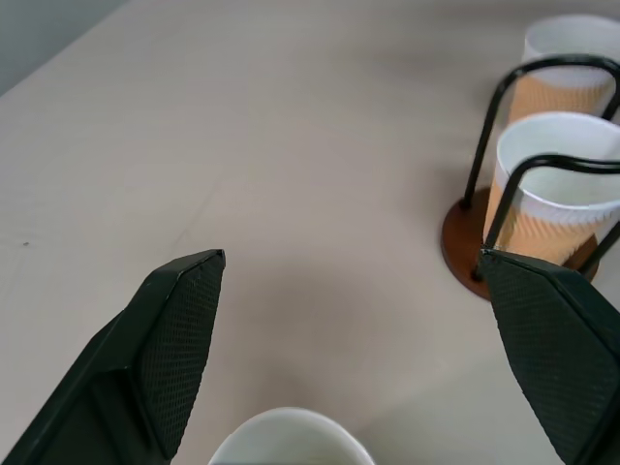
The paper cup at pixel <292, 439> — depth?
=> It's 17.0 cm away.
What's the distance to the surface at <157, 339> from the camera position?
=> It's 6.4 cm away.
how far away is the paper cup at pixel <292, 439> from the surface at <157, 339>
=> About 13.0 cm.
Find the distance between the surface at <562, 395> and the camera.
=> I'd estimate 6.9 cm.
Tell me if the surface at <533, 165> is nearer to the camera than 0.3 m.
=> yes
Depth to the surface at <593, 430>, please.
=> Looks like 6.3 cm.
